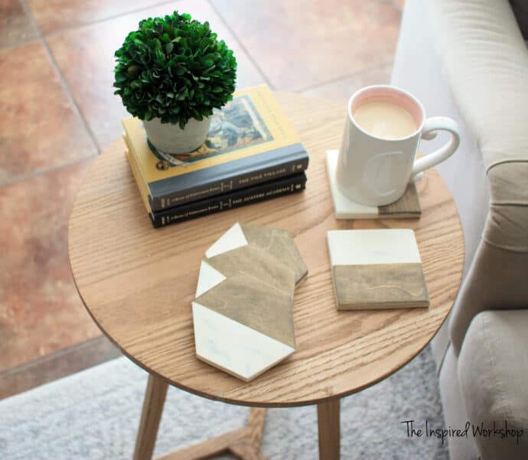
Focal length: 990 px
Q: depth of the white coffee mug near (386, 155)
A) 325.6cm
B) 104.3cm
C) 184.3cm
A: B
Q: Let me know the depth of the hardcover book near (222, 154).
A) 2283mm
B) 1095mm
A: B
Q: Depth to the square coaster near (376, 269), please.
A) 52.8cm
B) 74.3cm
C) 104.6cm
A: C
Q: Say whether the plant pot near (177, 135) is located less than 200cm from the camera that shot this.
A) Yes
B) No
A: A
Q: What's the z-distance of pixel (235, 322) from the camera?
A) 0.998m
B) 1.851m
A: A
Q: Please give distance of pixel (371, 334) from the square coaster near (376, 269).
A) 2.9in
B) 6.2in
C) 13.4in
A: A
